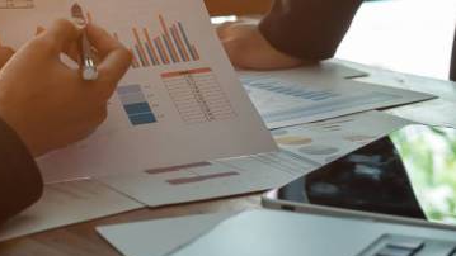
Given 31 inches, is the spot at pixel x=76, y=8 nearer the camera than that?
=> No
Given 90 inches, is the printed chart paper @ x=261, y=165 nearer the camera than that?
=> Yes
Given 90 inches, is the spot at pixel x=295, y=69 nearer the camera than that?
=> Yes
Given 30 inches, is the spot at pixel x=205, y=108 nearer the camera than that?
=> No
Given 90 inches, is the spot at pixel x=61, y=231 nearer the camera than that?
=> Yes
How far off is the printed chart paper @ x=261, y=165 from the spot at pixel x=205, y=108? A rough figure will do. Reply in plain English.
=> The spot at pixel x=205, y=108 and the printed chart paper @ x=261, y=165 sit about 10 centimetres from each other.
